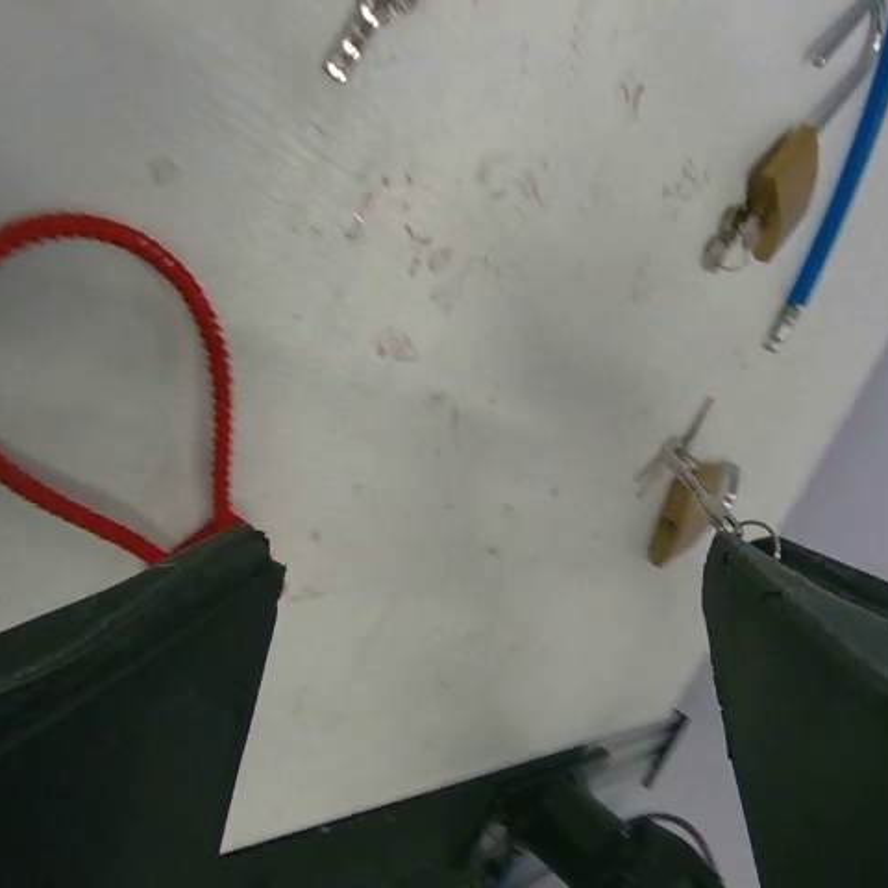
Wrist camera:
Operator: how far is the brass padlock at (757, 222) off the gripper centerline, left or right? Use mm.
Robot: That's 131mm to the right.
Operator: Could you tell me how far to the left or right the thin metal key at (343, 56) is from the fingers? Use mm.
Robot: Should be 40mm to the left.
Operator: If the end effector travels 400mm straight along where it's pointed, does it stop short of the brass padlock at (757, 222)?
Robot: No
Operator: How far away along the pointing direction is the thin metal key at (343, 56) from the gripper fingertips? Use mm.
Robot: Approx. 128mm.
